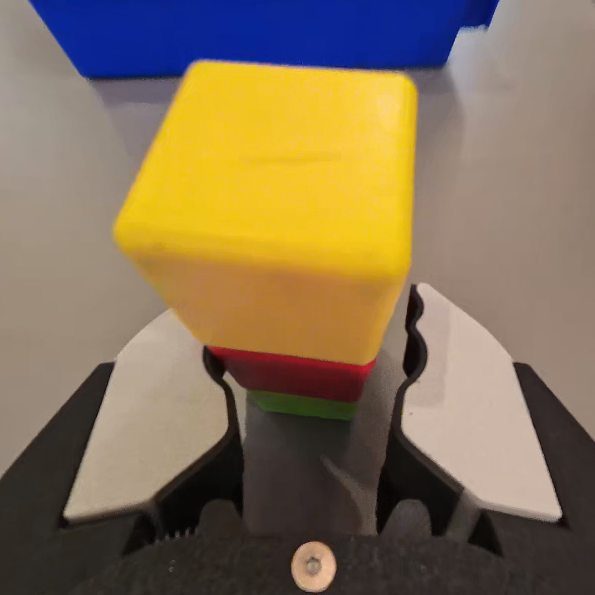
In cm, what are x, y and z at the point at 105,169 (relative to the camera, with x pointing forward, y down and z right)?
(23.9, -7.8, -11.7)

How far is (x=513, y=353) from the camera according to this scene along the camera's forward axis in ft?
0.538

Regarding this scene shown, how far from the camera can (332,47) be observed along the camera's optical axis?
0.258m

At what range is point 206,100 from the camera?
67 millimetres

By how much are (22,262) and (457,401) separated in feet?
0.751

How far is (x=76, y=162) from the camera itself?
24.4cm

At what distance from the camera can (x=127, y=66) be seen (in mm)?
272

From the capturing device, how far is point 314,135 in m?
0.062

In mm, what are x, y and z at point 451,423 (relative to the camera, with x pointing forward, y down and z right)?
(71, 26, 31)

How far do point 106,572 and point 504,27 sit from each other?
15.65 inches

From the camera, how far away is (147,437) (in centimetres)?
7.2

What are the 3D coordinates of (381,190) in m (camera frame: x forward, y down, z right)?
(0.056, -0.016, 0.013)

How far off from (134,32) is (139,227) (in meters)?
0.263

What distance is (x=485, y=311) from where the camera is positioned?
175 millimetres

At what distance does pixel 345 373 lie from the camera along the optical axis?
0.091m
